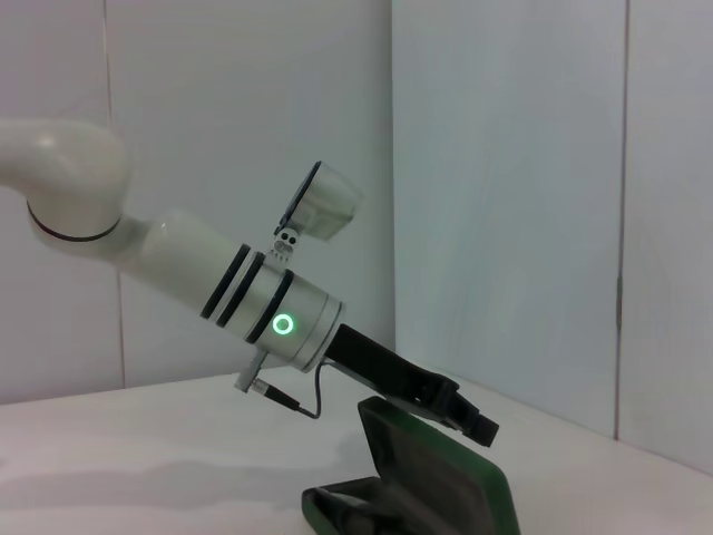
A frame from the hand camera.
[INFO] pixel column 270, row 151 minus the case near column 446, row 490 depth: 411 millimetres
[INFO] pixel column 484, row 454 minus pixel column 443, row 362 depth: -236 millimetres
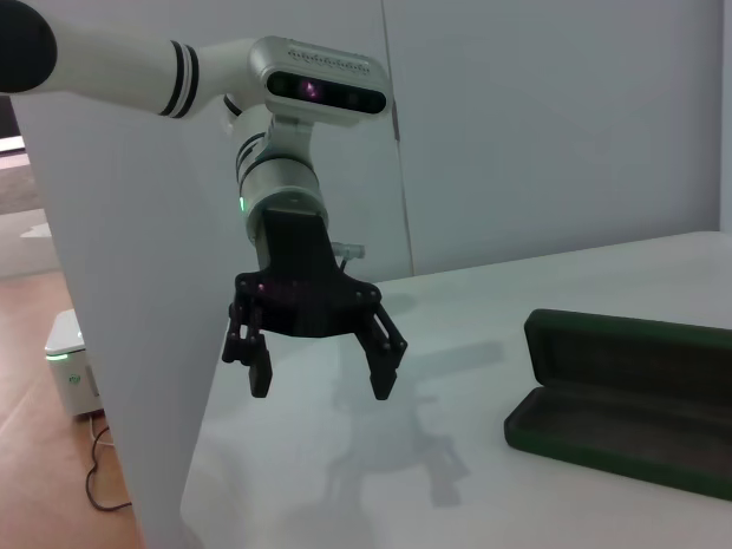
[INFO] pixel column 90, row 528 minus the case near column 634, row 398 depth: 955 millimetres
